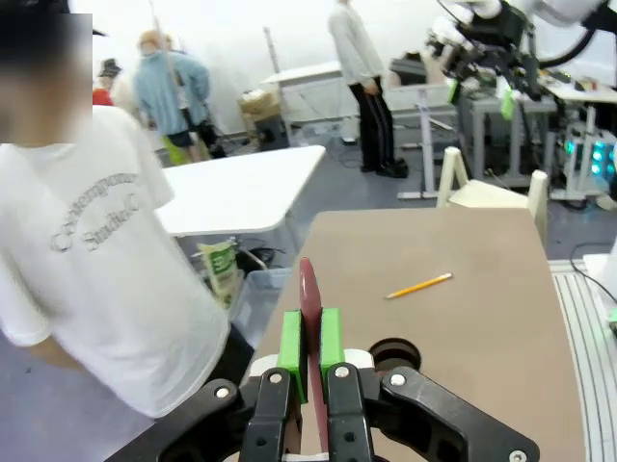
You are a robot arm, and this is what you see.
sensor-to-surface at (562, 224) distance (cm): 193.0
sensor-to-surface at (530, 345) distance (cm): 52.0
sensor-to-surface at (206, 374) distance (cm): 71.9
